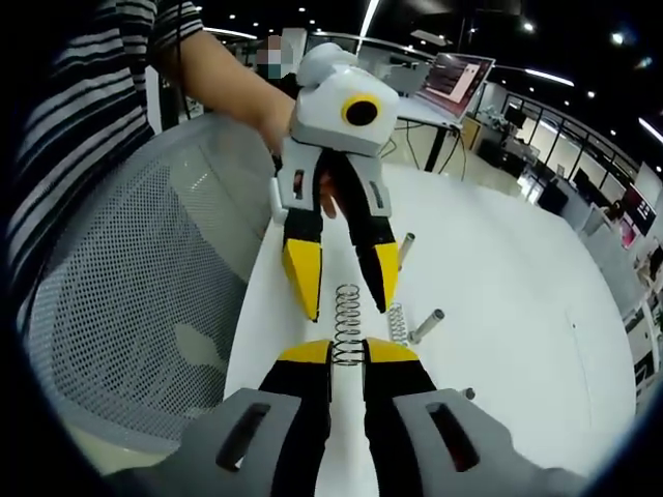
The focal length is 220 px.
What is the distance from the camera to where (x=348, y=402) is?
6.28 inches

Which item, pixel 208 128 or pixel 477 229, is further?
pixel 477 229

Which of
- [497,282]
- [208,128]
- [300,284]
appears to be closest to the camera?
[300,284]

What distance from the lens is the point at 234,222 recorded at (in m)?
0.281

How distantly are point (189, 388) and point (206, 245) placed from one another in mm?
166

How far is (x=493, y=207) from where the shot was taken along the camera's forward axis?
1.598 feet

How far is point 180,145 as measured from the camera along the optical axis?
0.185 meters

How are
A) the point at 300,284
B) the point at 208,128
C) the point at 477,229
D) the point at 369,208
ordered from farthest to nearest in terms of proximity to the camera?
the point at 477,229
the point at 208,128
the point at 369,208
the point at 300,284

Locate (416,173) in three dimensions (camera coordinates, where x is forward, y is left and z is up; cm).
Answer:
(53.2, -20.4, 19.2)

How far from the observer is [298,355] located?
90 mm

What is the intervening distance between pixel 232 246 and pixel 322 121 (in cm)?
21.0

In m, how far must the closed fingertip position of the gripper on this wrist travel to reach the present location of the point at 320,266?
0.052

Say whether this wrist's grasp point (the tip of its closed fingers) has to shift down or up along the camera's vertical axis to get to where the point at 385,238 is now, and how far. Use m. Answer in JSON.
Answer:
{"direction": "up", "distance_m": 0.067}

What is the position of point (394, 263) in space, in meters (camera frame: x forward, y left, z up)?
(0.153, -0.039, -0.012)

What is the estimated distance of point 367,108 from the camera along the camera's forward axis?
125mm

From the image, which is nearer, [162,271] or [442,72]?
[162,271]

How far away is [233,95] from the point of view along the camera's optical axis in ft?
0.596

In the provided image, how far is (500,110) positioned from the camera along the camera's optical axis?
10.860 feet

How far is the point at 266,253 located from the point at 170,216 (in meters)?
0.131

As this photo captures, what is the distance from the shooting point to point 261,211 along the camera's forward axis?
0.344m

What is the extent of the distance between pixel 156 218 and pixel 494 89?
623.6 cm

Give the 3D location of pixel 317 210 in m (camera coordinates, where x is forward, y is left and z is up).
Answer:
(0.143, 0.015, 0.024)

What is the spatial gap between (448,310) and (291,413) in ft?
0.819

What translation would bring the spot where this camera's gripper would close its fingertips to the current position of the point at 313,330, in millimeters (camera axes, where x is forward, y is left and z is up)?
(83, 30, -23)

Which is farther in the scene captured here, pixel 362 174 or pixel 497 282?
pixel 497 282

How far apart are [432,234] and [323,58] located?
31.3 cm

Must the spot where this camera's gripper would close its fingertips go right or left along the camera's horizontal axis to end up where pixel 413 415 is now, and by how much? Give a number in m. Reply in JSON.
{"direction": "right", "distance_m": 0.017}
